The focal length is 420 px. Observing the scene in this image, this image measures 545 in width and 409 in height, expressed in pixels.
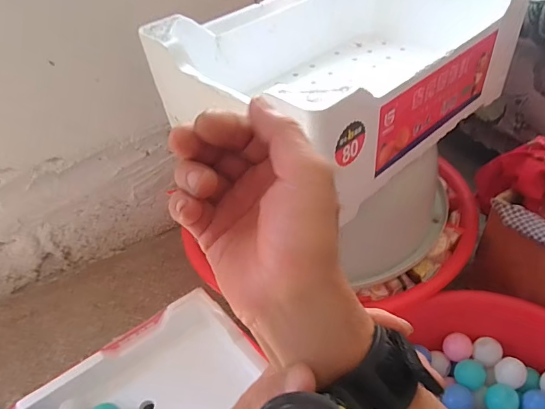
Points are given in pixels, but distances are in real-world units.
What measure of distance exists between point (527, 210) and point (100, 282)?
0.983 m

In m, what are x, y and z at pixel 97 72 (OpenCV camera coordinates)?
(-0.348, -0.261, 0.938)

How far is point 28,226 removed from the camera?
1.006 meters

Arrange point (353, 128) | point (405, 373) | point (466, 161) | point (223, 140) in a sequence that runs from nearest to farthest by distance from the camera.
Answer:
1. point (405, 373)
2. point (223, 140)
3. point (353, 128)
4. point (466, 161)

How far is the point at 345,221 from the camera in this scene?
22.82 inches

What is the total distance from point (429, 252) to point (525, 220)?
17.5 cm

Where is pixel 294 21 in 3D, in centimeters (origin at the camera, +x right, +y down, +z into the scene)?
(4.9, -34.1, 84.1)

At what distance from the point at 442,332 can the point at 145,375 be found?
0.554 m

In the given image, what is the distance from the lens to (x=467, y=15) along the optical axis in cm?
76.6

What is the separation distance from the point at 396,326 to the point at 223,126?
0.139 meters

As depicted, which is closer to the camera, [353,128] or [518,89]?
[353,128]

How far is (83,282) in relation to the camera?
1087mm

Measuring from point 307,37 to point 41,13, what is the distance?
1.613 ft

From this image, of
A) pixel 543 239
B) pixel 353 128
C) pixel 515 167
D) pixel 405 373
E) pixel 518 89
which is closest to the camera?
pixel 405 373

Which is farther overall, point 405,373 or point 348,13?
point 348,13

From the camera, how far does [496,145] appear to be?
1172mm

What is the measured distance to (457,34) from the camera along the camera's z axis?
2.595ft

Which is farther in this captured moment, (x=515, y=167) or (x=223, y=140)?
(x=515, y=167)

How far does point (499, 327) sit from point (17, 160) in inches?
39.51

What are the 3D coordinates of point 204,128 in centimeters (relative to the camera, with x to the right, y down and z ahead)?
(-3.2, -3.6, 21.7)

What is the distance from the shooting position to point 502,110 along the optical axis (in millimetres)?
1060

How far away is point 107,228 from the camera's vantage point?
1.115 meters

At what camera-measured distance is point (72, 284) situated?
3.582 feet
